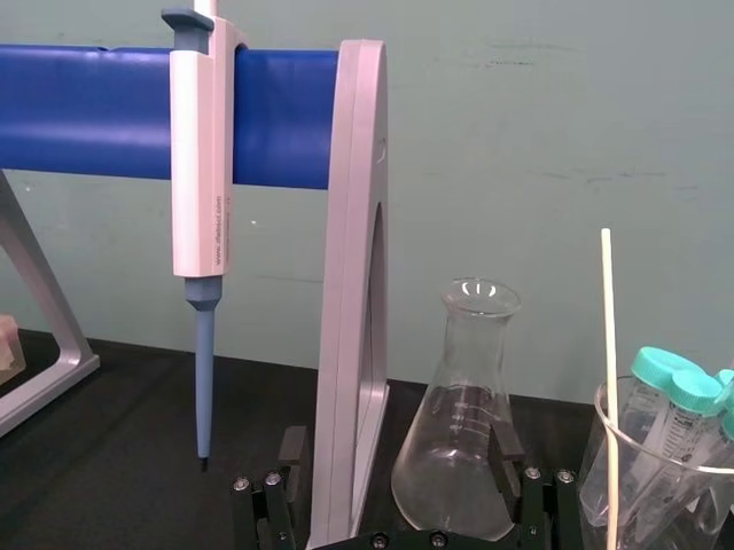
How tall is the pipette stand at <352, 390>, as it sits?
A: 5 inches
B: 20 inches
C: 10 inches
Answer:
C
